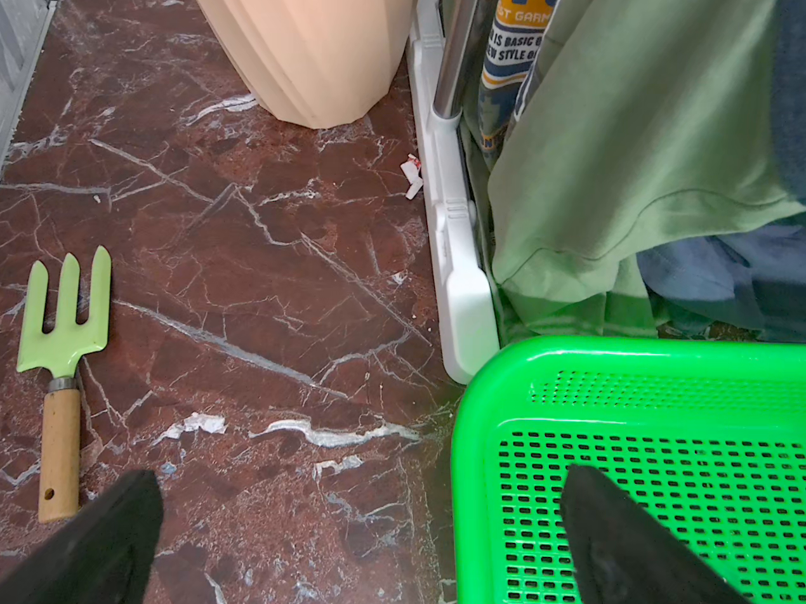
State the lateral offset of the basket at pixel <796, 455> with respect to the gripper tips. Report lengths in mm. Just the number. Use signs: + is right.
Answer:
317
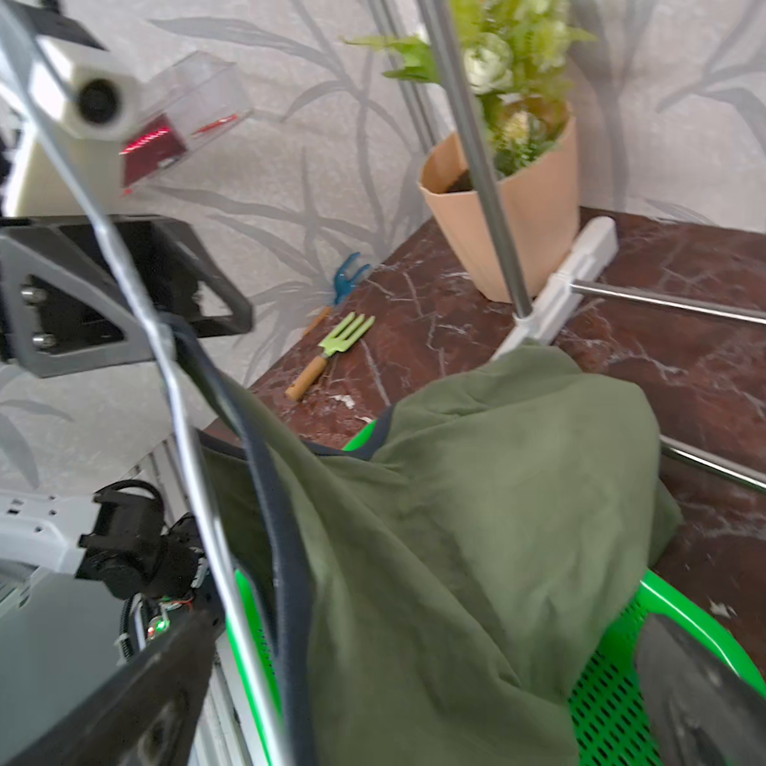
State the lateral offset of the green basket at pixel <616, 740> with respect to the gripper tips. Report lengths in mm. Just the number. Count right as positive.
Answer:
138
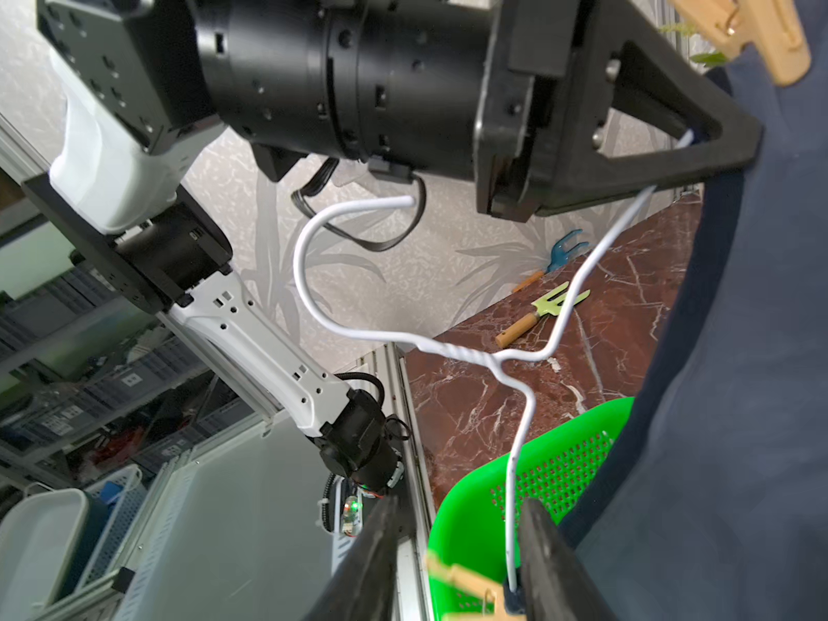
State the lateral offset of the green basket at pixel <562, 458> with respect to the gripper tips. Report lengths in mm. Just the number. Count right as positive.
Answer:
102
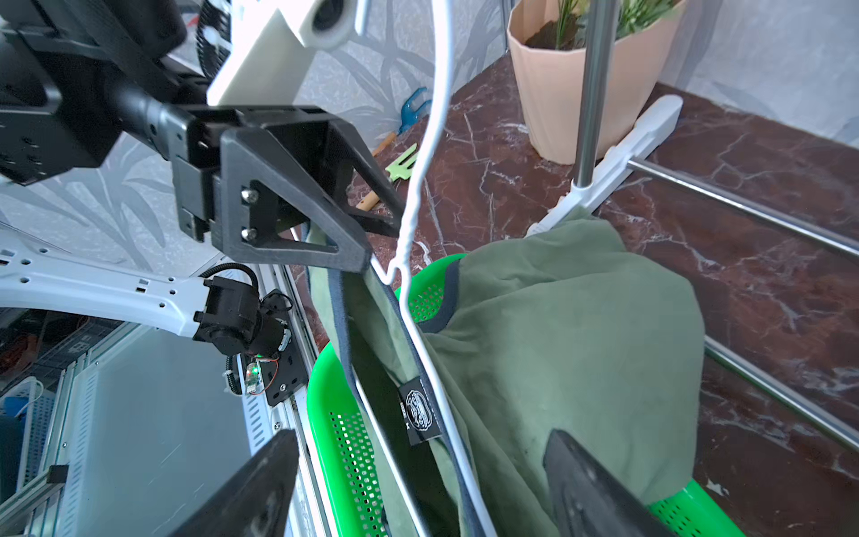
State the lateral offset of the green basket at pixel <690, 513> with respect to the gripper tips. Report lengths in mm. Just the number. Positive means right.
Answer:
189
